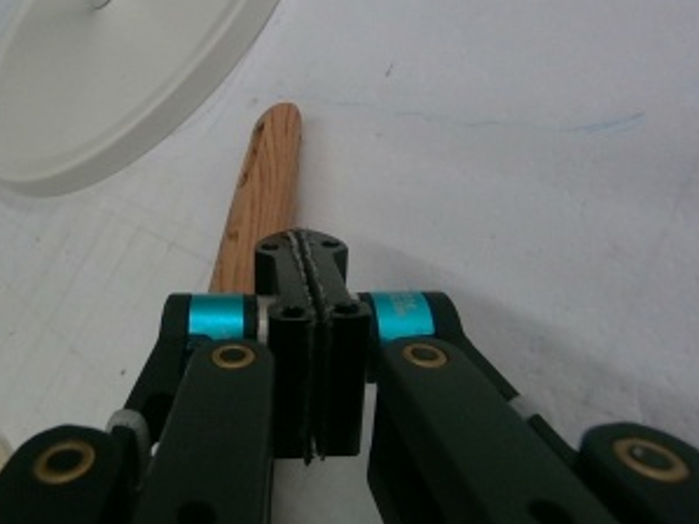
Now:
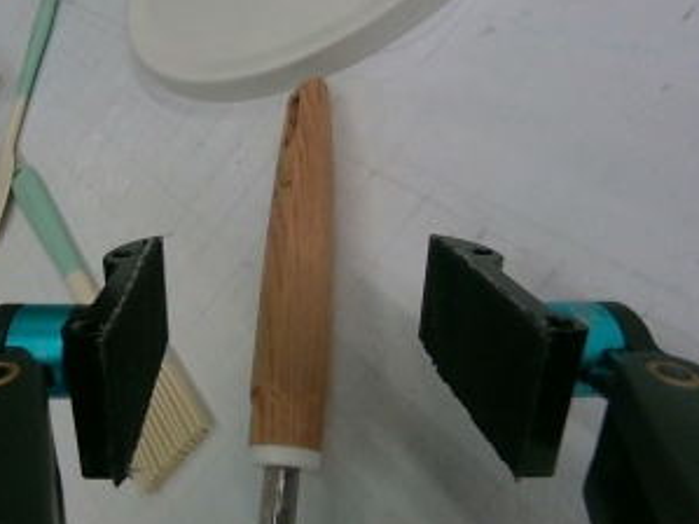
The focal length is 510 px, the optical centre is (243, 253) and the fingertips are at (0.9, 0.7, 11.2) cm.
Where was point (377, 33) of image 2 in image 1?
[167, 116]
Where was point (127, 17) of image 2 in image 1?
out of view
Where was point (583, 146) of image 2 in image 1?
[325, 195]
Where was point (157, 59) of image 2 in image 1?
[0, 164]
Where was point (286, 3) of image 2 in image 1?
[96, 98]
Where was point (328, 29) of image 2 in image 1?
[126, 117]
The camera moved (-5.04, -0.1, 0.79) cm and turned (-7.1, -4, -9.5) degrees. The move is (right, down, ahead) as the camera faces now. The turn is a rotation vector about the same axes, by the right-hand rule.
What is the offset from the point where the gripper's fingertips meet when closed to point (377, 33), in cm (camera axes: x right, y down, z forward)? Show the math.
Match in image 1: (167, 116)
Lens distortion: small
Without the rotation = (167, 116) rotated by (7.1, 4, 9.5) degrees = (230, 39)
Shift in x = 230 - 377 = -147 px
Pixels from centre = 230 - 243 = -13 px
Depth = (focal length * move right - pixels from centre * move ahead) / shift = (510 * (-5.04) - (-13) * 0.79) / (-147) = (-2570.4 - (-10.27)) / (-147) = -2560.13 / (-147) = 17.4 cm
Right of the camera = (x - centre x) * depth / focal length = (377 - 243) * 17.4 / 510 = 4.6 cm
Down from the camera = (y - centre y) * depth / focal length = (33 - 253) * 17.4 / 510 = -7.5 cm
Offset = (right, down, depth) - fingertips = (4.6, -7.5, 17.4) - (0.9, 0.7, 11.2) = (3.7, -8.2, 6.2) cm
Between the fingers? no
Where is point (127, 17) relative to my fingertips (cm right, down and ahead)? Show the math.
Match in image 1: out of view, so can't triangulate
Depth by eye ~ 26.5 cm
Right of the camera ~ -6.1 cm
Down from the camera ~ -12.4 cm
Offset = (right, down, depth) - fingertips = (-6.1, -12.4, 26.5) - (0.9, 0.7, 11.2) = (-7.0, -13.1, 15.3) cm
Between the fingers? no
